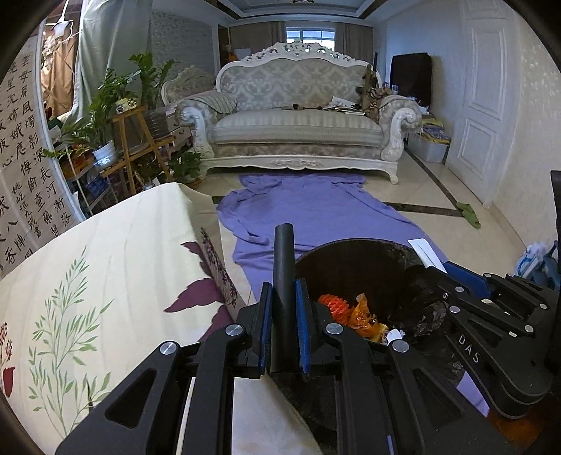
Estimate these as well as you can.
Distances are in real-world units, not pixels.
measured distance the point at (234, 94) to the point at (146, 158): 45.0 inches
foreground pick, the black tube seen at (284, 266) vs the desk seen at (116, 252): The black tube
distance the black tube seen at (284, 266) to the bin seen at (379, 256): 9.1 inches
the point at (340, 161) camera depth: 59.0 inches
camera-to-point at (455, 240) distance: 41.6 inches
the bin seen at (379, 256) camera distance: 12.1 inches
